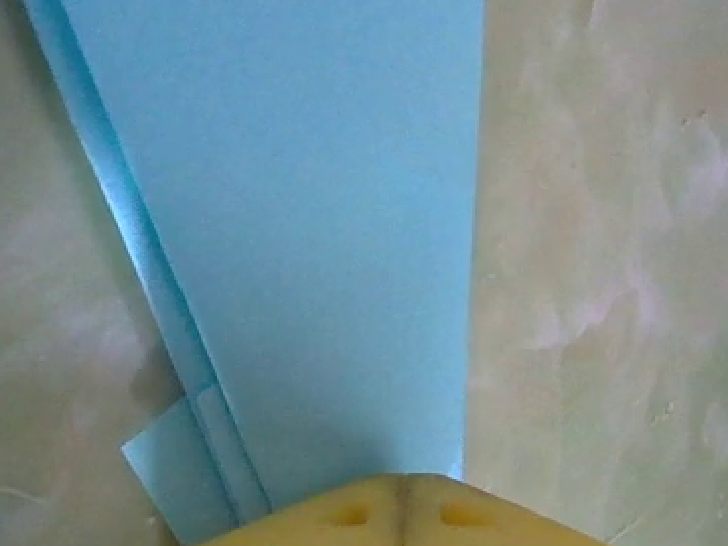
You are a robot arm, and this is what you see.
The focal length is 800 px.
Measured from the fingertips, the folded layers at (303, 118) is 1.7 in away.
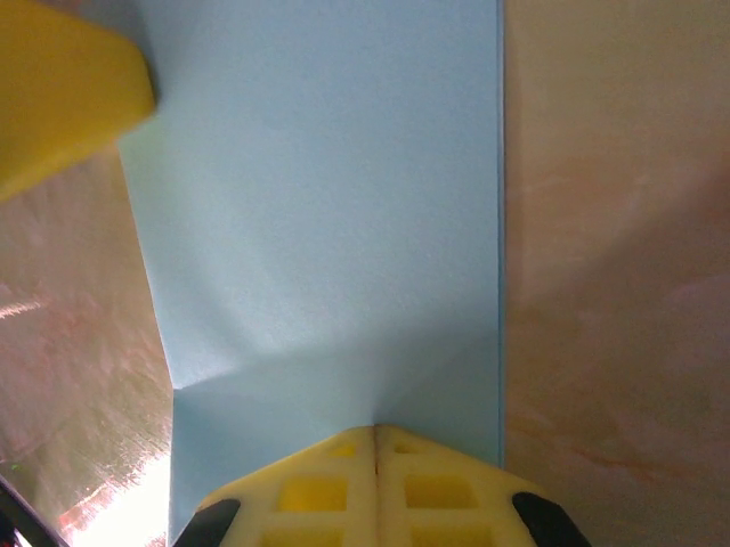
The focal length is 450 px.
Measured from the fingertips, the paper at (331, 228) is 1.8 in away.
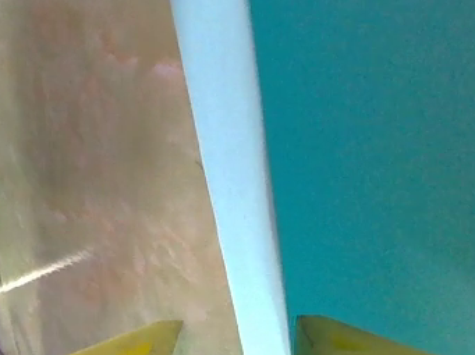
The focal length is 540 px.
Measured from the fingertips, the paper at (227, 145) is 2.7 in away.
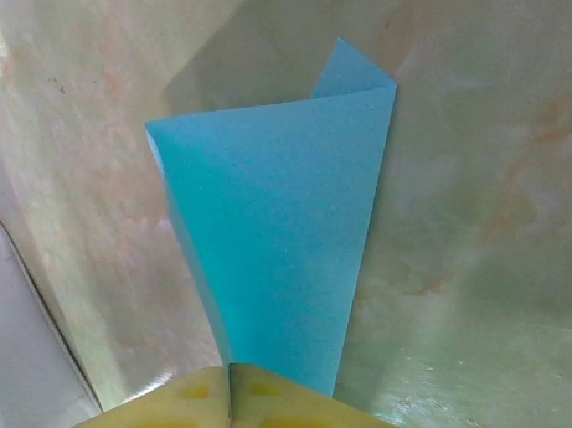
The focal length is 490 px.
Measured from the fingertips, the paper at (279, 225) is 1.8 in away.
